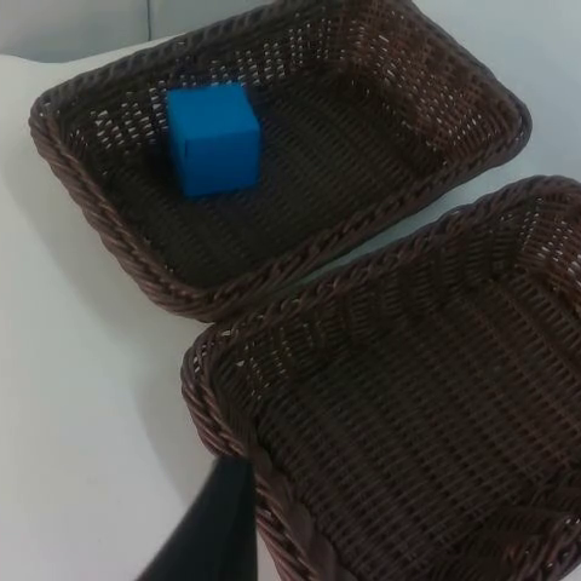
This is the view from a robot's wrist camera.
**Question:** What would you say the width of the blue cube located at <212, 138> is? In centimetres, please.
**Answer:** 6 centimetres.

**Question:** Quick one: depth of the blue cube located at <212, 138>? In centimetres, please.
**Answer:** 46 centimetres.

